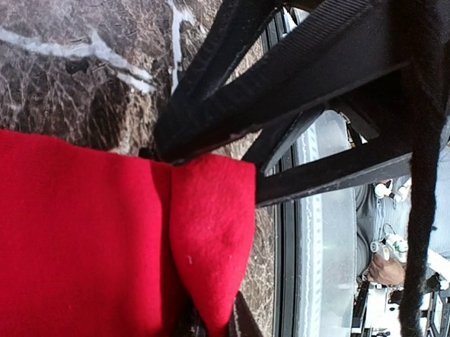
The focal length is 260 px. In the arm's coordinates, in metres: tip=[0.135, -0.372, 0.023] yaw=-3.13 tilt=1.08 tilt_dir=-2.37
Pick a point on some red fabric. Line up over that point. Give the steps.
Red fabric: pixel (84, 231)
Where the gripper would land: (192, 295)
Gap right in the picture ≈ -0.050 m
Gap up in the picture ≈ 0.027 m
Picture right, in the arm's axes = (cos(yaw), sin(yaw)) = (cos(-3.13), sin(-3.13)) = (-1.000, -0.012)
Picture up, in the arm's axes = (-sin(yaw), cos(yaw)) = (0.012, -1.000)
Move = gap right × picture right + gap up × picture up = -0.050 × (-1.000, -0.012) + 0.027 × (0.012, -1.000) = (0.050, -0.026) m
New position = tip + move = (0.135, -0.372) + (0.050, -0.026) = (0.185, -0.398) m
Distance to move = √(0.050² + (-0.026)²) = 0.056 m
Lined up already (within 0.02 m)? 0.056 ≥ 0.02, so no
